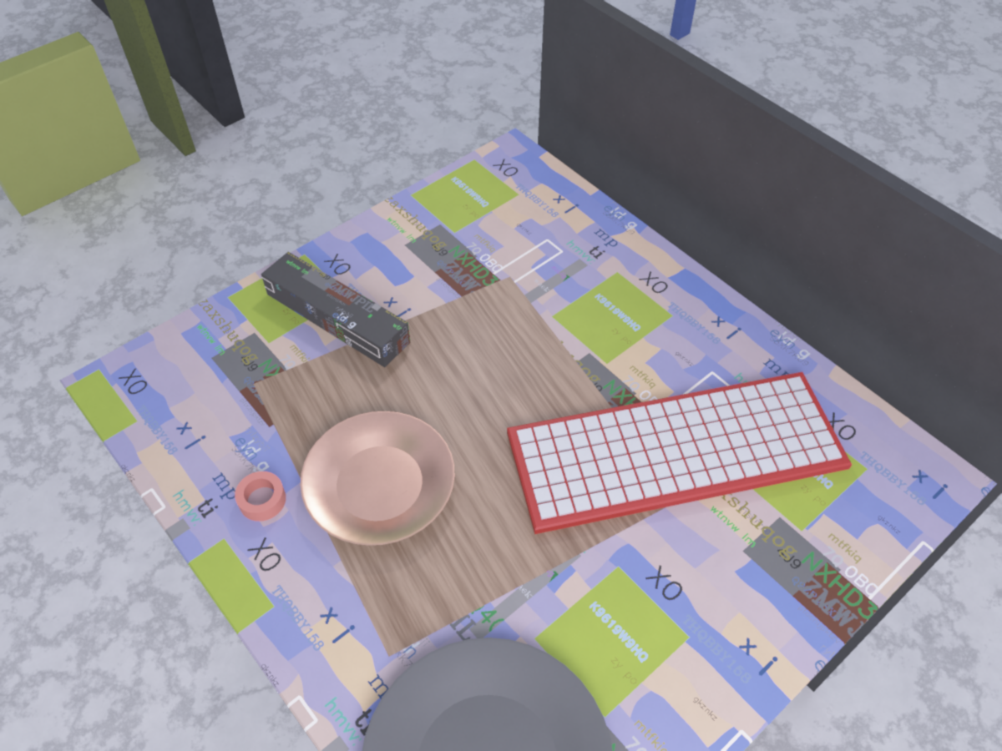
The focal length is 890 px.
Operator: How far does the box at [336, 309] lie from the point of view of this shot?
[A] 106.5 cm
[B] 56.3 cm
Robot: [A] 106.5 cm
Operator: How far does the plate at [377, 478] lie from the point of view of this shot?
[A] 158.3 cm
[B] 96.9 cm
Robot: [B] 96.9 cm
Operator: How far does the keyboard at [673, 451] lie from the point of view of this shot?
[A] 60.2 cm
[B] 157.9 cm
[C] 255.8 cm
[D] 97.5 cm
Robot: [D] 97.5 cm
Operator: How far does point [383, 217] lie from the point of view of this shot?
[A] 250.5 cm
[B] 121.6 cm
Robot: [B] 121.6 cm
